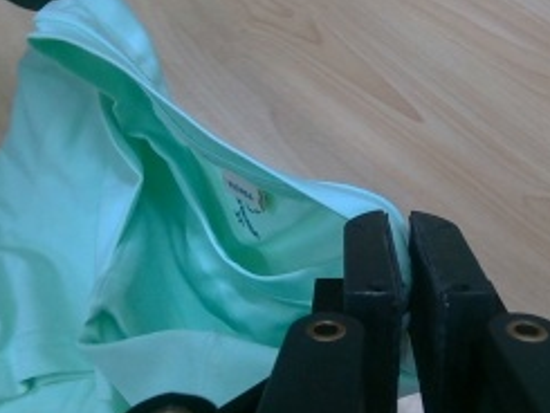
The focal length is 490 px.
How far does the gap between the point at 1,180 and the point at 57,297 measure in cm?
6.4

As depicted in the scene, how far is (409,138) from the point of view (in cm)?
23.4

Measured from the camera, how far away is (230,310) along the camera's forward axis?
0.192m

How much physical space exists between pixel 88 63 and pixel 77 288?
10.1 cm

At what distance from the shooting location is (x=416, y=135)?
23.5 cm

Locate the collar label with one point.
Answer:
(241, 191)

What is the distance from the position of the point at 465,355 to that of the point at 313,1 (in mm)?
253

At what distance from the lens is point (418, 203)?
21.8 centimetres

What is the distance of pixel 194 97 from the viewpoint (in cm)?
25.6

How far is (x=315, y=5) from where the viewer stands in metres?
0.279

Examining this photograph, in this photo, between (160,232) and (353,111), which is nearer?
(160,232)

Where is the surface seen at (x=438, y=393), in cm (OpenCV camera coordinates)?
(2.6, 3.0, 7.4)

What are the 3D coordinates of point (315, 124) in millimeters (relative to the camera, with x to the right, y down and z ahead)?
(21, -40, 242)

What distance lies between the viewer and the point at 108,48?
0.471ft

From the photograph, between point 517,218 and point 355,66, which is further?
point 355,66

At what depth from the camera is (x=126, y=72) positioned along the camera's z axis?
143 millimetres

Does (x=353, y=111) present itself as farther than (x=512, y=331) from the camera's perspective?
Yes

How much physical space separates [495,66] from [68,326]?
23.8 centimetres
